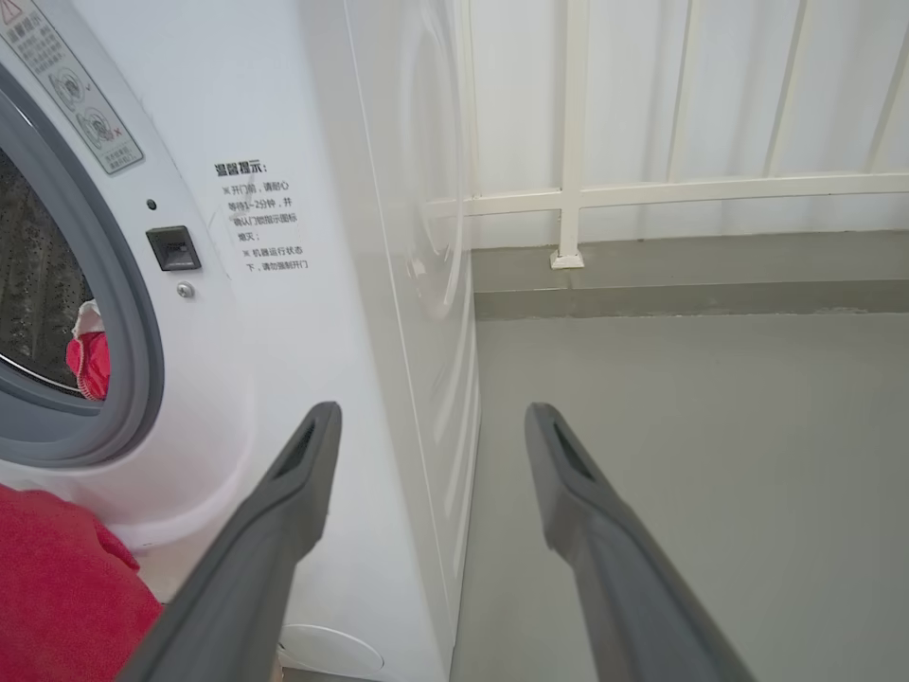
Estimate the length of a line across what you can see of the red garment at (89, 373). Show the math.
Real size ≈ 5.9 cm
Endpoints: (84, 334), (93, 400)
Size in pixels = √((93 − 84)² + (400 − 334)²) = 67 px
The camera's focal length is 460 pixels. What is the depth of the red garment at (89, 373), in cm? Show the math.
Distance = focal length × real size / size in pixels = 460 × 5.9 / 67 = 40.5 cm
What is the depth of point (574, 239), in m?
1.14
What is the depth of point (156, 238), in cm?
23.2
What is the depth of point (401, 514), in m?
0.30
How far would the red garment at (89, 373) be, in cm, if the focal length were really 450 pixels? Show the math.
Distance = focal length × real size / size in pixels = 450 × 5.9 / 67 = 39.6 cm
